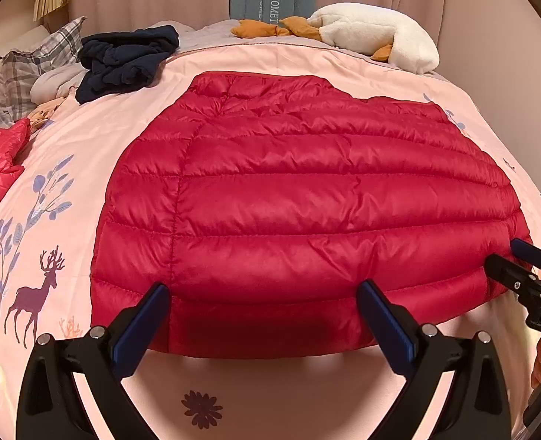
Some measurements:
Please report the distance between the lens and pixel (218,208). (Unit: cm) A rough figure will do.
11 centimeters
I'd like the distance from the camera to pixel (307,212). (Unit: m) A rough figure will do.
0.11 meters
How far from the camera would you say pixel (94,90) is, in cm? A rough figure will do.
39 centimeters
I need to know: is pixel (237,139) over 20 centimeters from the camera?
no
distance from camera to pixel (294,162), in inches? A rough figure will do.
5 inches
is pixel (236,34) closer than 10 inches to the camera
no
